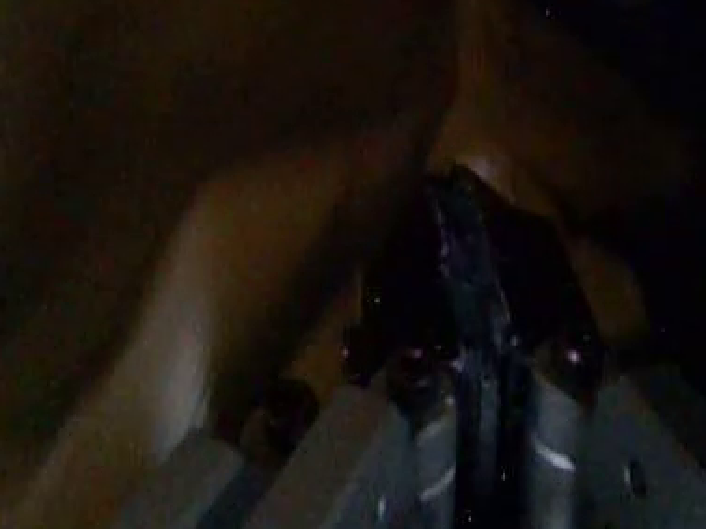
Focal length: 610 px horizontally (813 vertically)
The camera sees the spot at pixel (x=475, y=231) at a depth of 0.122m.
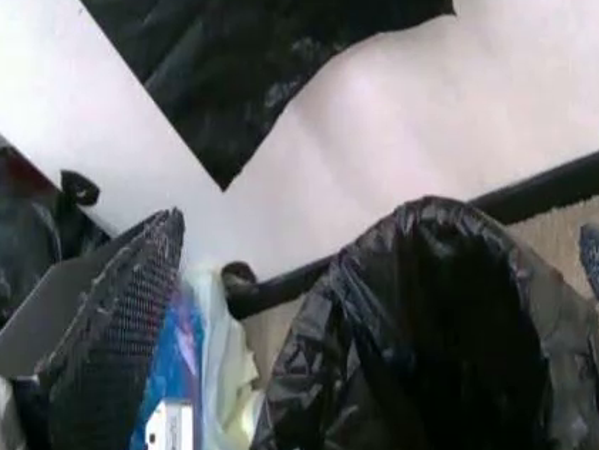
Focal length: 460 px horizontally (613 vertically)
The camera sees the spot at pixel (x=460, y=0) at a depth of 0.471m.
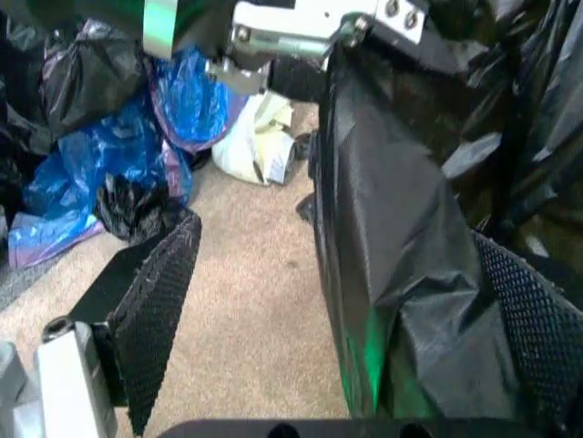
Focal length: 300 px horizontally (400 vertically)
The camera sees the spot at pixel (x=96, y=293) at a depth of 0.076m.
